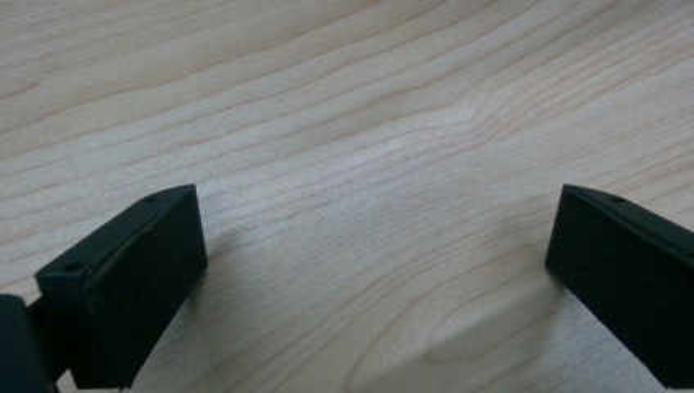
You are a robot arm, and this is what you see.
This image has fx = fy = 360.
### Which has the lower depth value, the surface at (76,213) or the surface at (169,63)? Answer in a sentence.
That would be the surface at (76,213).

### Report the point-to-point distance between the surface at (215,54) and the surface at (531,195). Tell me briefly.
Around 127 mm.

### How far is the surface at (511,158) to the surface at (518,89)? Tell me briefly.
~32 mm

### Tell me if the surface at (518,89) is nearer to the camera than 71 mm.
No

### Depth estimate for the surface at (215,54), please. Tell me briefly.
About 139 mm.

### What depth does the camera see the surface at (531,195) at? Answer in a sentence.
The surface at (531,195) sits about 114 mm away.

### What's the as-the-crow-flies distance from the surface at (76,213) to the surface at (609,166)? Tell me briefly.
Roughly 174 mm.

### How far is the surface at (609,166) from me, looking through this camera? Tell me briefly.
Approximately 119 mm.

